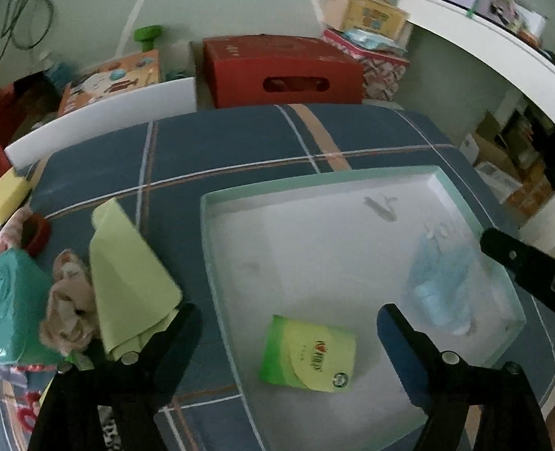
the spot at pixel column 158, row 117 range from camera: 36.9 cm
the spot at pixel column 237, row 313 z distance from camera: 18.5 cm
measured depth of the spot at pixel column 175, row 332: 8.3 cm
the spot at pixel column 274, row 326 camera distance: 16.0 cm
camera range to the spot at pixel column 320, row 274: 21.1 cm
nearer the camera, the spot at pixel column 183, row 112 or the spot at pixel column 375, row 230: the spot at pixel column 375, row 230
